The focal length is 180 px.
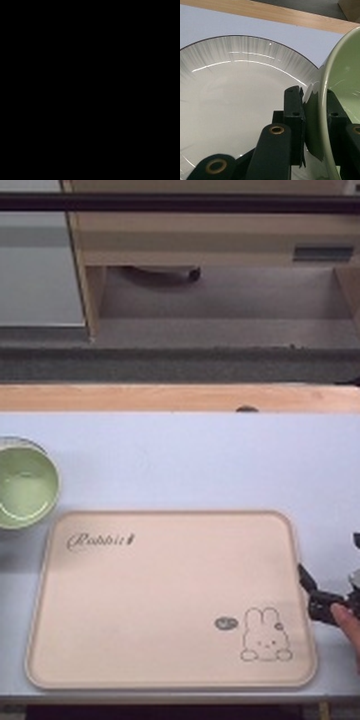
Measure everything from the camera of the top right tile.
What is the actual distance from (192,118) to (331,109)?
139 mm

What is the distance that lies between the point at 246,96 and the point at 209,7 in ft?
0.686

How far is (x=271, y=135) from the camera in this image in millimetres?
66

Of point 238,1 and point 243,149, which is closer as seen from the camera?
point 243,149

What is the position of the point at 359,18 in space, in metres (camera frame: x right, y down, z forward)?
(0.802, -0.645, 1.549)

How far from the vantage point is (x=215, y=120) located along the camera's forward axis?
0.591ft

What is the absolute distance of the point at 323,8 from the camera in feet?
5.587

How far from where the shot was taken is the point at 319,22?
0.386m

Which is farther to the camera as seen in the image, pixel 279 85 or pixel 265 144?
pixel 279 85

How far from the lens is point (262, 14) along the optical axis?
0.356 m

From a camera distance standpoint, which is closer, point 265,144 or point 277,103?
point 265,144

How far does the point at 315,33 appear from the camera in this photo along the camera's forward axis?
12.66 inches

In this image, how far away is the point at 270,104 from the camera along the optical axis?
204 millimetres

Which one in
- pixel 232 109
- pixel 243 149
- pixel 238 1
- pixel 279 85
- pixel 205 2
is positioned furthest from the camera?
pixel 238 1

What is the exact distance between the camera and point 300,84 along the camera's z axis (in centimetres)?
22.4

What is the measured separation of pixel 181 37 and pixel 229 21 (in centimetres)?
7.7

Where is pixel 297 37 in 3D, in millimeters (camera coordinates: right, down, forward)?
(47, -89, 303)

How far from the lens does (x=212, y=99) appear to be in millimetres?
193

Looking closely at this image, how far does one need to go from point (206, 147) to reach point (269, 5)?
12.72 inches

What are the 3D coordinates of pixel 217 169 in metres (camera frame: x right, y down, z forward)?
(-0.016, 0.024, 0.057)

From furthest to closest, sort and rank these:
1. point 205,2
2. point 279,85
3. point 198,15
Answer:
point 205,2, point 198,15, point 279,85

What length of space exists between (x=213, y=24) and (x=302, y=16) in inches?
7.91
